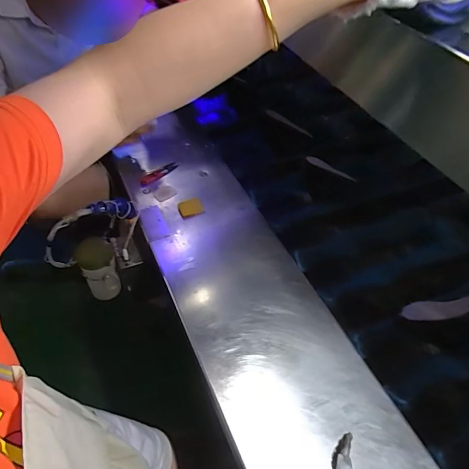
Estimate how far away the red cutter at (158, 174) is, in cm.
83.1
